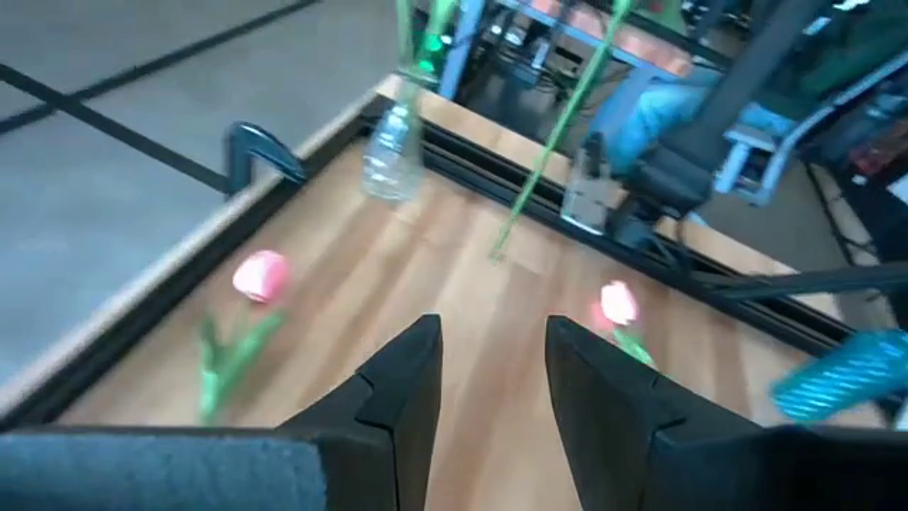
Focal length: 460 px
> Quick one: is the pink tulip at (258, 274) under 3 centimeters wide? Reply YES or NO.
NO
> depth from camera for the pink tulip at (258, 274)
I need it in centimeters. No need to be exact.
roughly 38 centimeters
